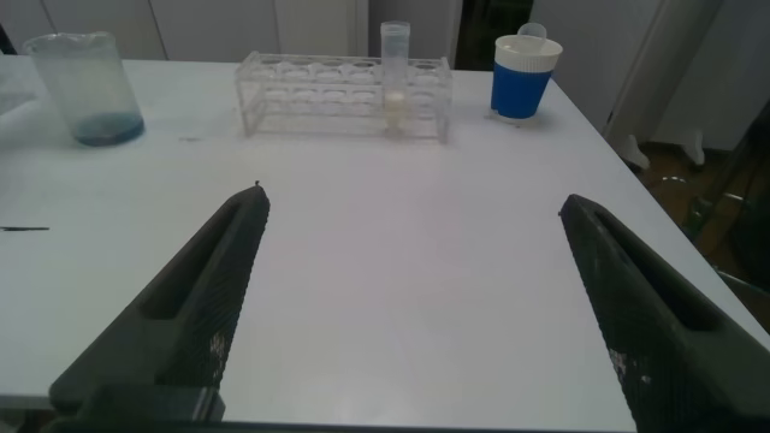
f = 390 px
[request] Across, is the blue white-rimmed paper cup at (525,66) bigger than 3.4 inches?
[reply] No.
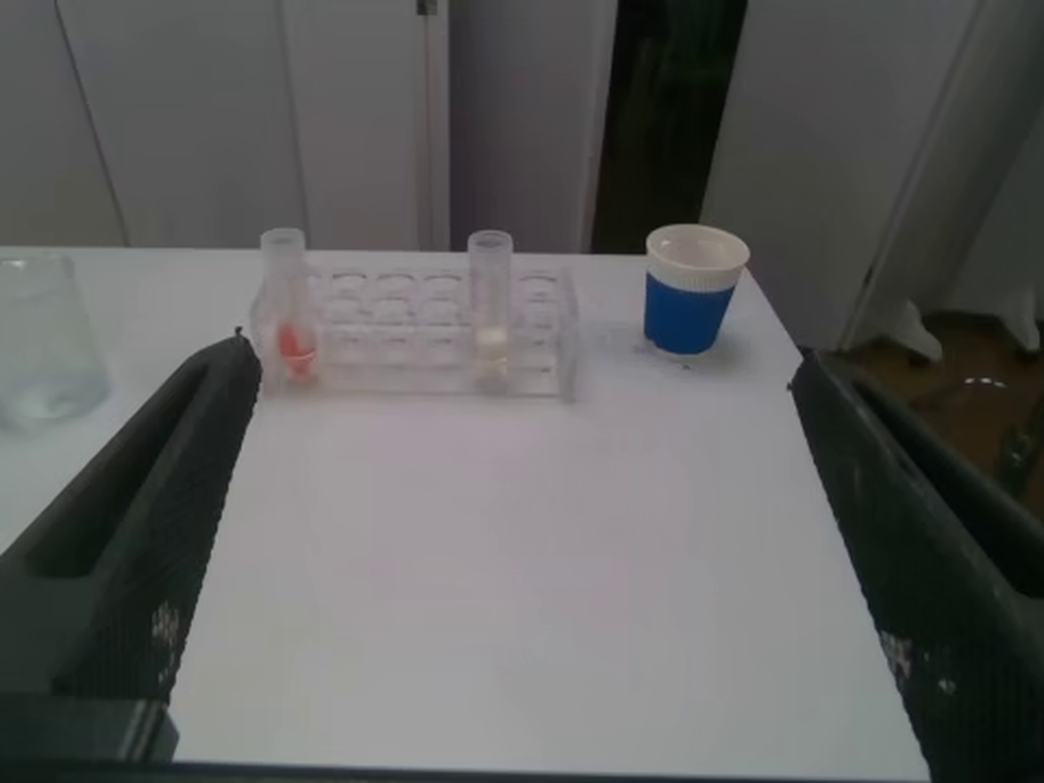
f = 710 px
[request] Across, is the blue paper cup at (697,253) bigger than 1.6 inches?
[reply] Yes.
